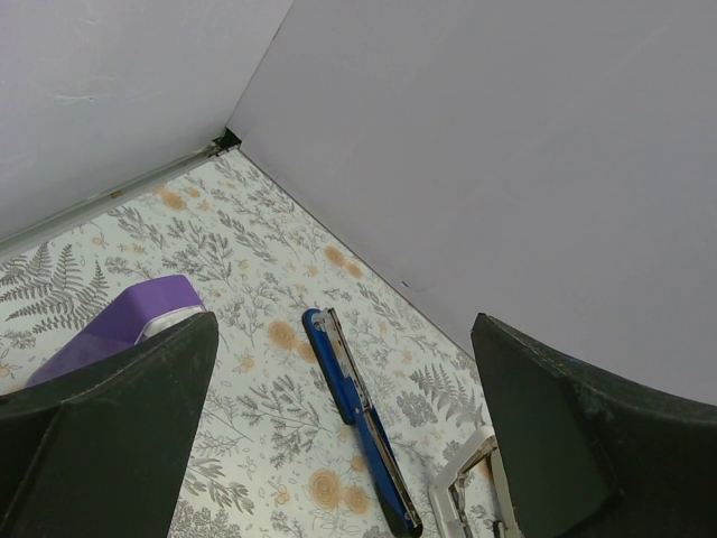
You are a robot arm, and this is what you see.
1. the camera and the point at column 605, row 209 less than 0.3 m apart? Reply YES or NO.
NO
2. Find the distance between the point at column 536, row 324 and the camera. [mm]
Depth: 734 mm.
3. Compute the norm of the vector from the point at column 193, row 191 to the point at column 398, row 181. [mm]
Close to 306 mm.
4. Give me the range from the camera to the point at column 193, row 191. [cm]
It's roughly 59.8 cm from the lens.
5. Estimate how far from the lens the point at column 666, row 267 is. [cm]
Looks like 62.2 cm.
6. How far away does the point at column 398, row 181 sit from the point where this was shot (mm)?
Estimated at 691 mm.
